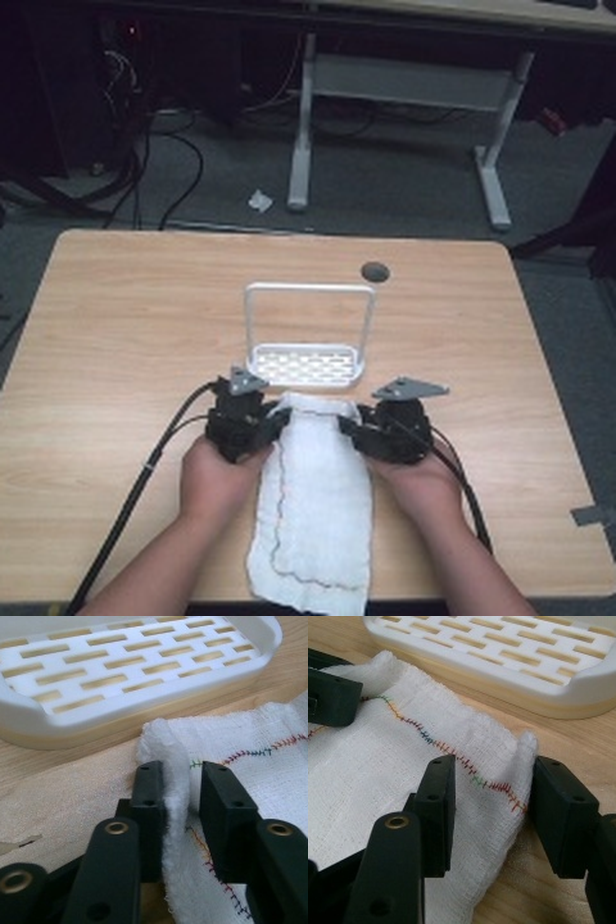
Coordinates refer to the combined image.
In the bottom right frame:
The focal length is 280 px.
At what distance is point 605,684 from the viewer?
0.111 metres

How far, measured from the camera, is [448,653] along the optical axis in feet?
0.469

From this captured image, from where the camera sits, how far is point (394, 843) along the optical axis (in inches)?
2.43

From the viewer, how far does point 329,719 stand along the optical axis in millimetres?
119

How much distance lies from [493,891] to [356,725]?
0.090 metres

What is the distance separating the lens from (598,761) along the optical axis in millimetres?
115

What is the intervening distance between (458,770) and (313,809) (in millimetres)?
54

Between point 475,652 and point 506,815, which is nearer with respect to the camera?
point 506,815

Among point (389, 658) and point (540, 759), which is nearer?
point (540, 759)

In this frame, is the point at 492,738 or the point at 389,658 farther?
the point at 389,658

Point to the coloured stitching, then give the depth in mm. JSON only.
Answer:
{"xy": [425, 735], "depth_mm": 118}

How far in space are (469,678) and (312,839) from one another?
0.101 m

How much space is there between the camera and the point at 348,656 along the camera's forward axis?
0.184 metres

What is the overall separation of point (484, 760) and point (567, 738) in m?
0.047

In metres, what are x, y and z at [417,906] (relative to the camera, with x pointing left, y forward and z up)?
(0.007, 0.047, -0.023)

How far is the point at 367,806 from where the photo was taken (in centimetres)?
9.8

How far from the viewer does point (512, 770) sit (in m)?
0.093

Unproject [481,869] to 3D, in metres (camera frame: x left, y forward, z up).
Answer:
(-0.006, 0.082, -0.029)
